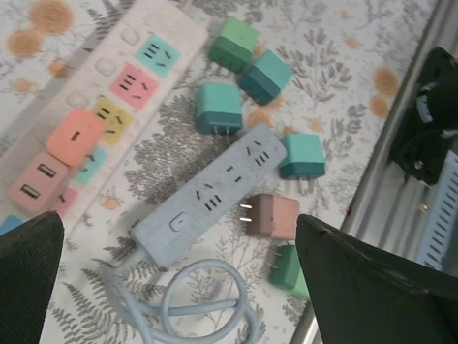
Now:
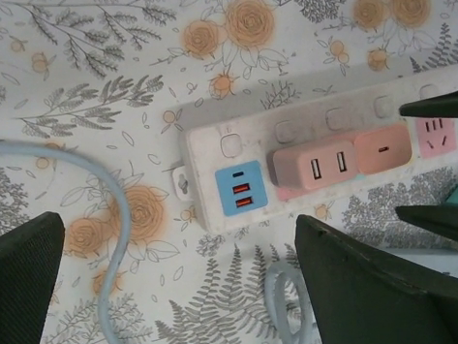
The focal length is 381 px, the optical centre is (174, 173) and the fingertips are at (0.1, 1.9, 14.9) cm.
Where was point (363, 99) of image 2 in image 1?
[59, 105]
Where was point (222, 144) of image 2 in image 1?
out of view
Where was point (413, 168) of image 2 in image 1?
[139, 121]
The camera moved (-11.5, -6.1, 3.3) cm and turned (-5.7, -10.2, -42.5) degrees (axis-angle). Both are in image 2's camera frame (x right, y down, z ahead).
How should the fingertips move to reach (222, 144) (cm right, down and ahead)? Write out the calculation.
Same point in image 1: out of view, so can't triangulate
Depth ≈ 26.7 cm
Right of the camera = (x − centre x) × depth / focal length = (222 − 174) × 26.7 / 381 = 3.4 cm
Down from the camera = (y − centre y) × depth / focal length = (144 − 173) × 26.7 / 381 = -2.0 cm
From the fingertips = (right, down, depth) − fingertips = (3.4, -2.0, 26.7) − (0.1, 1.9, 14.9) = (3.3, -3.9, 11.8) cm
Would closing now pinch that exact spot? no
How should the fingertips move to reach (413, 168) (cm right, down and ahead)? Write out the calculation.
Same point in image 1: (139, 121)
Lens distortion: small
Corrected for the turn = (139, 121) rotated by (5.7, 10.2, 42.5) degrees = (260, 99)
Shift in x = 260 − 413 = -153 px
Pixels from centre = 260 − 174 = 86 px
Depth = (focal length × move right − pixels from centre × move ahead) / shift = (381 × (-11.5) − 86 × 3.3) / (-153) = (-4381.5 − 283.8) / (-153) = -4665.3 / (-153) = 30.5 cm
Right of the camera ≈ 19.4 cm
Down from the camera ≈ -0.4 cm
From the fingertips = (right, down, depth) − fingertips = (19.4, -0.4, 30.5) − (0.1, 1.9, 14.9) = (19.3, -2.3, 15.6) cm
Would closing now pinch that exact spot? no
